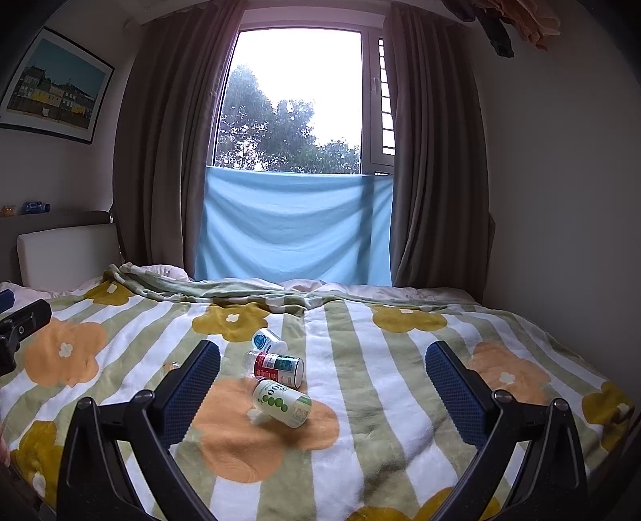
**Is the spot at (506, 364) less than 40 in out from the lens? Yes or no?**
Yes.

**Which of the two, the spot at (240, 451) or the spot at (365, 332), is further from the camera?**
It would be the spot at (365, 332).

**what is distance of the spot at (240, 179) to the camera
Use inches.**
Looks like 47.8 in.

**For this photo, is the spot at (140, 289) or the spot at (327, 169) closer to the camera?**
The spot at (140, 289) is nearer.

